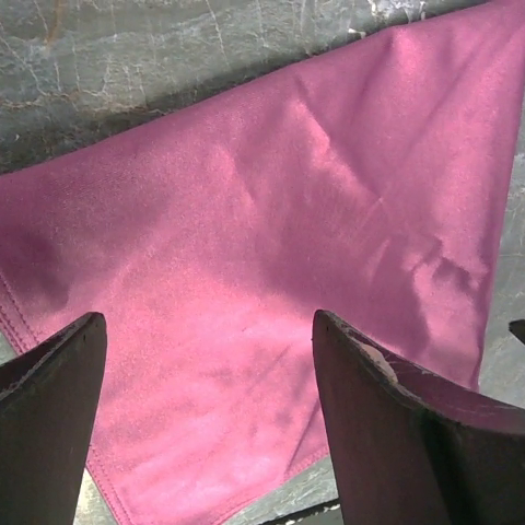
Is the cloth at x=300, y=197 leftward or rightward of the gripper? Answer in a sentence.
To reach the cloth, the hand has to go right.

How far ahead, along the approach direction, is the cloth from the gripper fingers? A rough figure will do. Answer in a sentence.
The along-axis distance from the fingertips to the cloth works out to 7 cm.

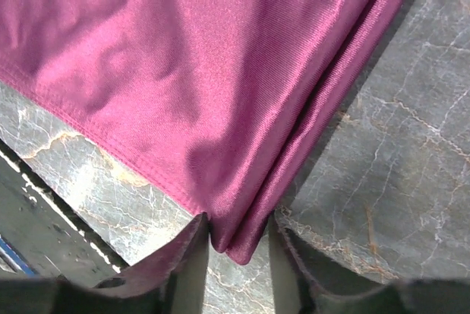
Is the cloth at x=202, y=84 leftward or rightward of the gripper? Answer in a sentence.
To reach the cloth, the hand has to go left.

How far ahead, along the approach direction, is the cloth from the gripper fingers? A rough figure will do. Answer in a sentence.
The along-axis distance from the fingertips to the cloth works out to 5 cm.

